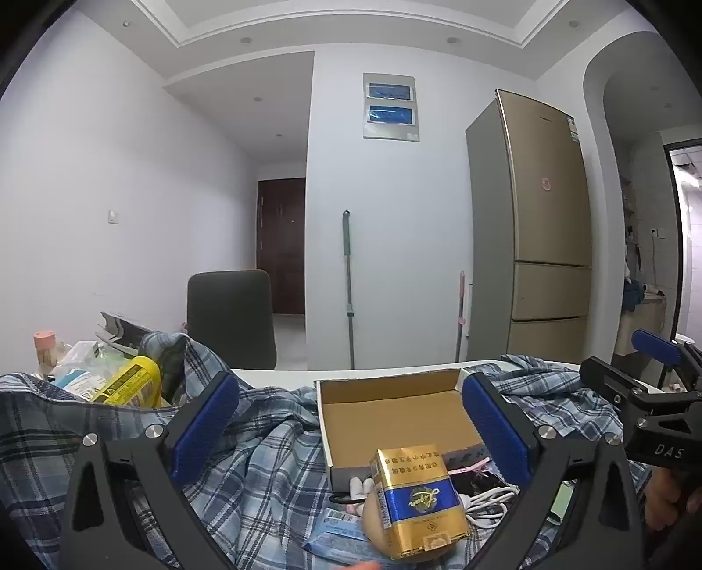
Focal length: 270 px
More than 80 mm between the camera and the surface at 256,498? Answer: yes
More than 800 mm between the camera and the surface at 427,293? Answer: yes
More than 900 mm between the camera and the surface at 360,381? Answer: no
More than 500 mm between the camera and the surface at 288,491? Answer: no
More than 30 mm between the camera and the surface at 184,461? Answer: yes
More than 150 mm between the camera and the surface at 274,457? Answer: yes
